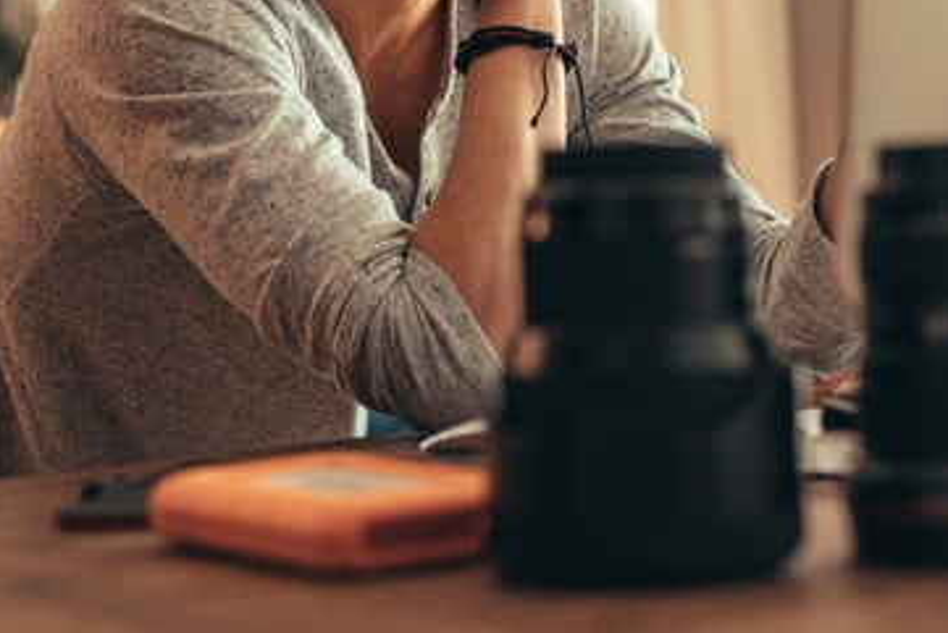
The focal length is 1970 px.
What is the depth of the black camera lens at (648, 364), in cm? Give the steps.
Endpoints: (648, 143), (648, 587)
True size ≈ 13.4 cm
Size in the image = 587 − 143 = 444 px
Depth = focal length × true size ÷ size in the image = 1970 × 13.4 ÷ 444 = 59.5 cm
